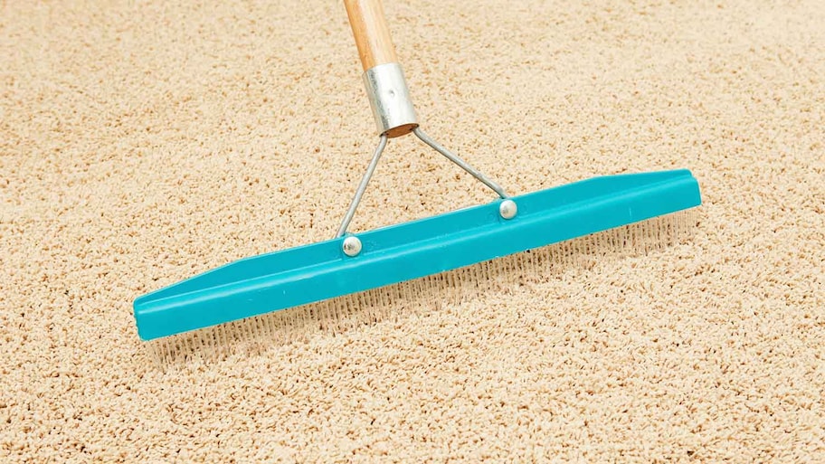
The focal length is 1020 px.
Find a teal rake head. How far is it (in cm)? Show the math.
Position in the image: (411, 251)
Opposite edges: (135, 315), (696, 184)
Span in pixels = √((696 - 135)² + (315 - 184)²) = 576 px
Real span ≈ 44.6 cm
Distance = focal length · real span / span in pixels = 1020 · 44.6 / 576 = 79.0 cm
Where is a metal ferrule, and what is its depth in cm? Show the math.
Position in the image: (389, 98)
Opposite edges: (379, 64), (400, 134)
Span in pixels = √((400 - 379)² + (134 - 64)²) = 73 px
Real span ≈ 5.7 cm
Distance = focal length · real span / span in pixels = 1020 · 5.7 / 73 = 79.6 cm
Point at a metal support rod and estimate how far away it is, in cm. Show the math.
Position in the image: (362, 186)
Opposite edges: (337, 237), (385, 134)
Span in pixels = √((385 - 337)² + (237 - 134)²) = 114 px
Real span ≈ 8.8 cm
Distance = focal length · real span / span in pixels = 1020 · 8.8 / 114 = 78.7 cm
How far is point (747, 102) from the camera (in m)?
0.99
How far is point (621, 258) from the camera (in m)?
0.86
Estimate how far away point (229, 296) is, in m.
0.77
